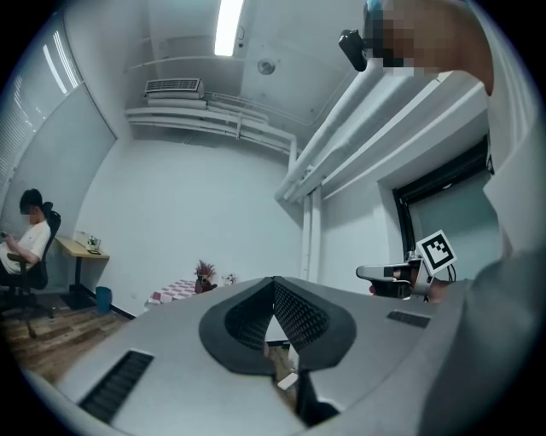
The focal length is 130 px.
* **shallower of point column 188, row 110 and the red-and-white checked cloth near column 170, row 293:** The red-and-white checked cloth near column 170, row 293.
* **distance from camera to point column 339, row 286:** 102 cm.
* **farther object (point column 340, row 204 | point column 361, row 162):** Point column 340, row 204.
